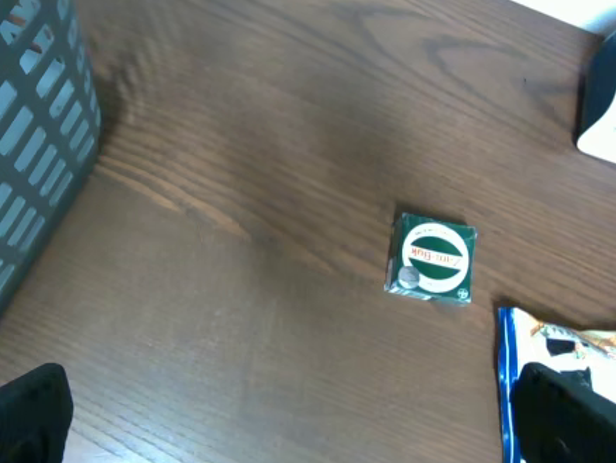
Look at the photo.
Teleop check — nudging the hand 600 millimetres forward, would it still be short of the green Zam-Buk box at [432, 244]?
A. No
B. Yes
A

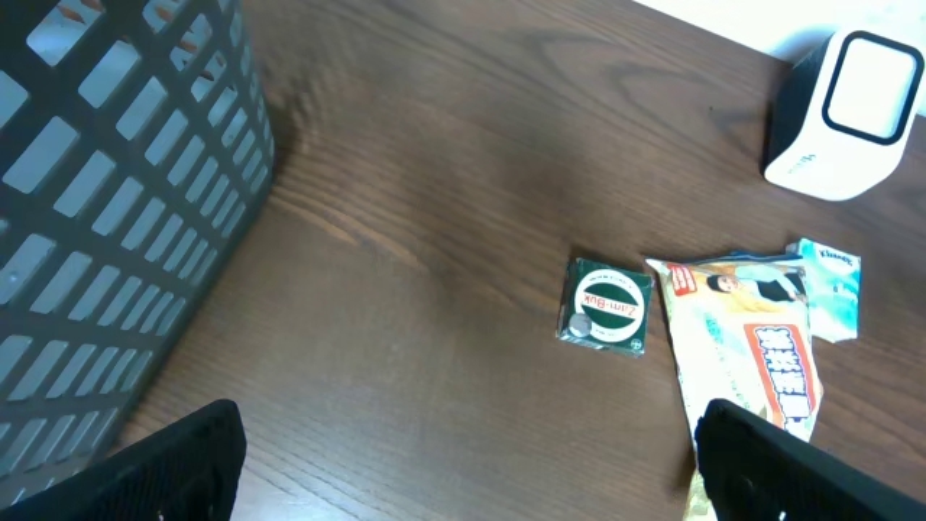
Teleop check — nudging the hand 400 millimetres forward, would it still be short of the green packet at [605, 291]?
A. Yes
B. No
B

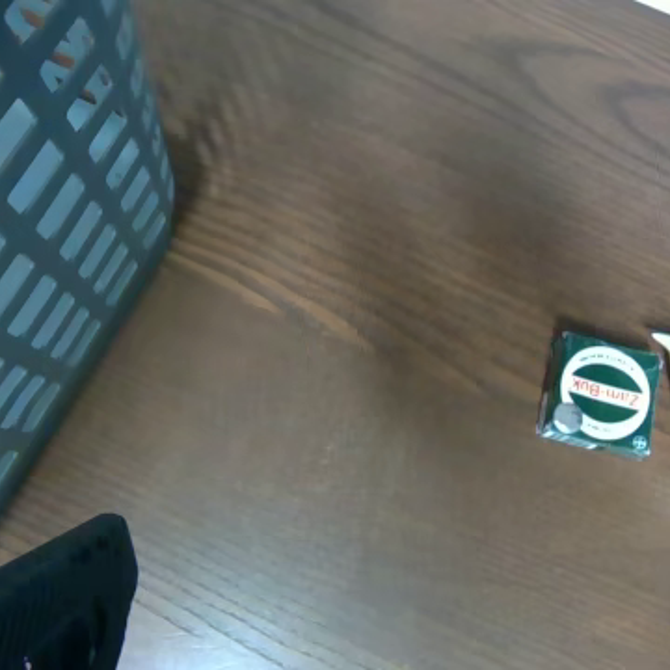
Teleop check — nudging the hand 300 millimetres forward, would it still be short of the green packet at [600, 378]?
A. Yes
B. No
B

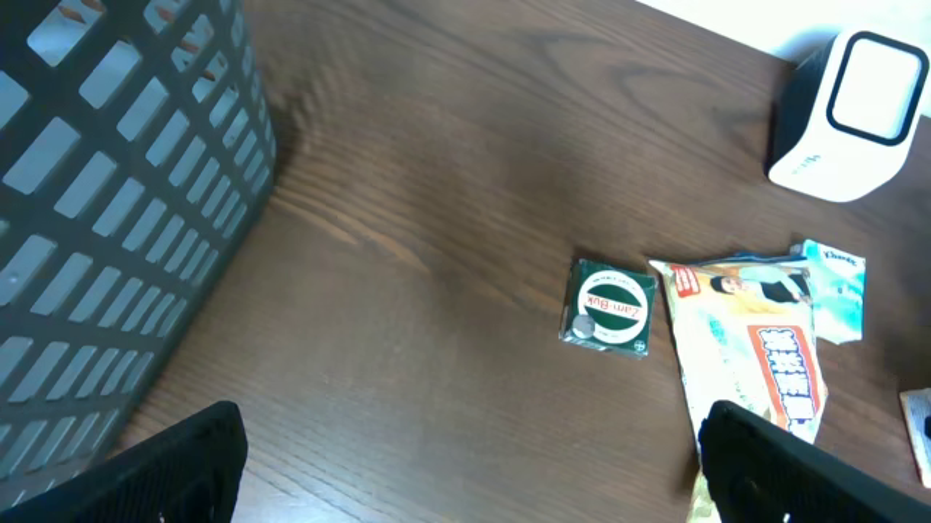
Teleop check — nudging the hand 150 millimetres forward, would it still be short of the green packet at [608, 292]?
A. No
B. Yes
B

